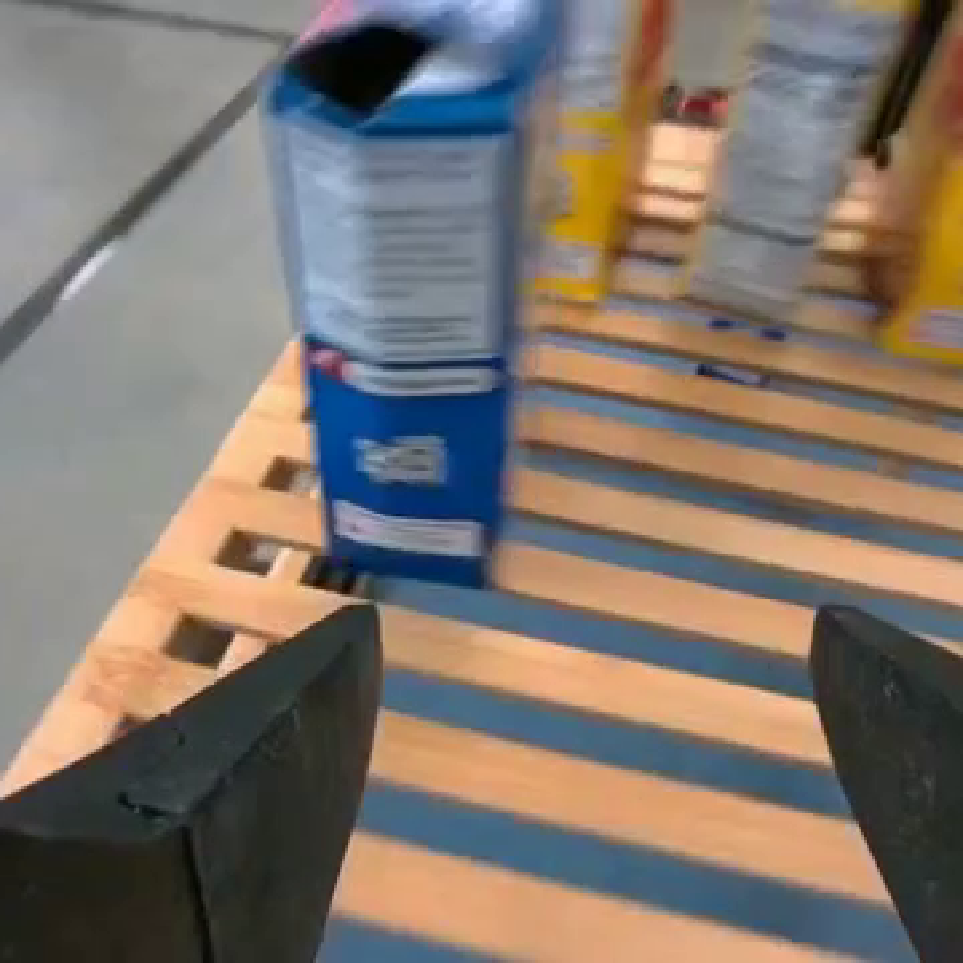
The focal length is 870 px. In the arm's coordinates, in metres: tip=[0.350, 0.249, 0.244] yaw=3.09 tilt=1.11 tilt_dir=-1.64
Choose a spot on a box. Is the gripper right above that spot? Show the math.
Box: at (402, 116)
Spot straight below the gripper: (559, 875)
Error right in the image ≈ -0.028 m
Error up in the image ≈ 0.061 m
Image right, in the arm's axes = (cos(yaw), sin(yaw)) = (cos(3.09), sin(3.09)) = (-0.999, 0.052)
Image up, in the arm's axes = (-sin(yaw), cos(yaw)) = (-0.052, -0.999)
Move = error right · image right + error up · image up = -0.028 · (-0.999, 0.052) + 0.061 · (-0.052, -0.999) = (0.025, -0.062) m
Target = tip + move = (0.350, 0.249) + (0.025, -0.062) = (0.375, 0.187) m
Length of the move = √(0.025² + (-0.062)²) = 0.067 m
Lined up (within 0.02 m)? 0.067 ≥ 0.02, so no
